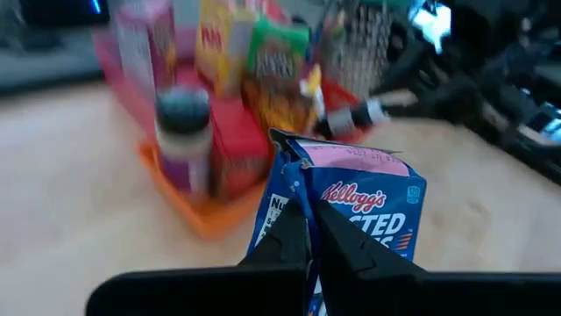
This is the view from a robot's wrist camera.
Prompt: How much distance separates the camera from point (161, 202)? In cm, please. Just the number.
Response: 28.7

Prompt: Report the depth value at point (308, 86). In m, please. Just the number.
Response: 0.317

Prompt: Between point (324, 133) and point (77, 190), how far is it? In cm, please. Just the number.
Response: 29.7

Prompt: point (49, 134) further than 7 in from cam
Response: Yes.

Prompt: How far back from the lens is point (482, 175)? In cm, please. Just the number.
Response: 47.7

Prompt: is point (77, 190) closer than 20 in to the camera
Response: Yes.

